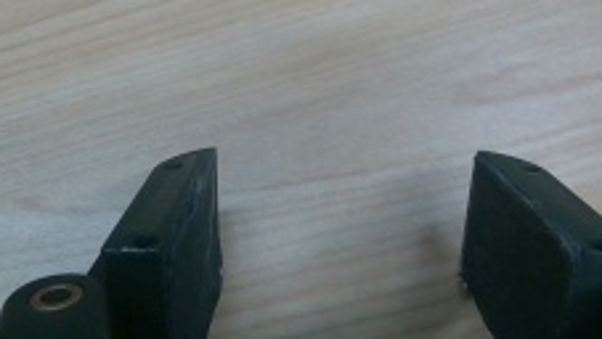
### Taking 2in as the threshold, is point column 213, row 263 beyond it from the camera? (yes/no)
Yes

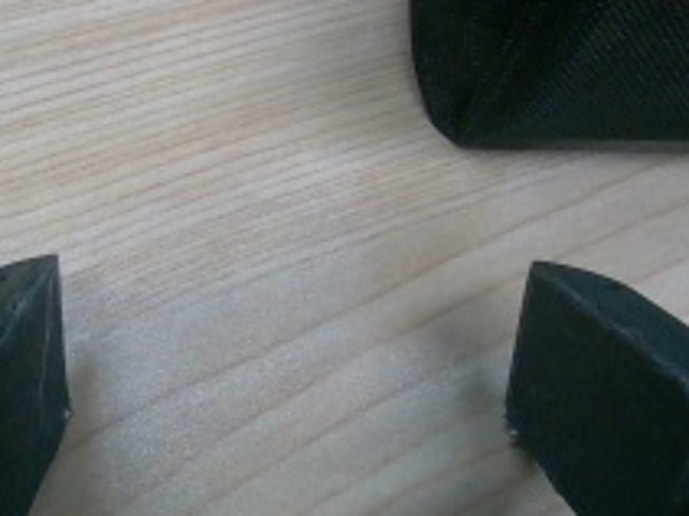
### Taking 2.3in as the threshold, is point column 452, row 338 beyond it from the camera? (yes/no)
Yes

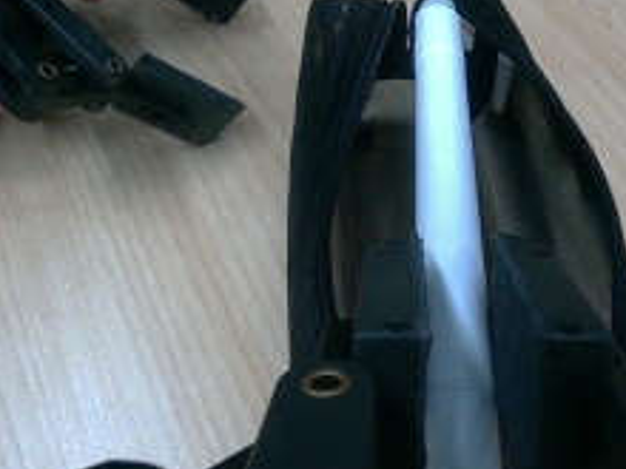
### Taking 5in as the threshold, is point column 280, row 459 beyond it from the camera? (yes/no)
No

